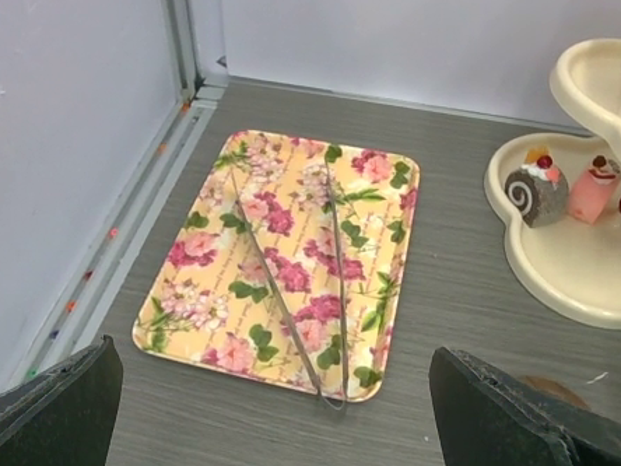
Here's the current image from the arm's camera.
What is the projected distance from the fingertips to the flowered tray at pixel (210,314) along the approach direction? Answer: 21.7cm.
Give the horizontal offset in the image from the fingertips to the flowered tray at pixel (210,314). Answer: Left 6.6cm.
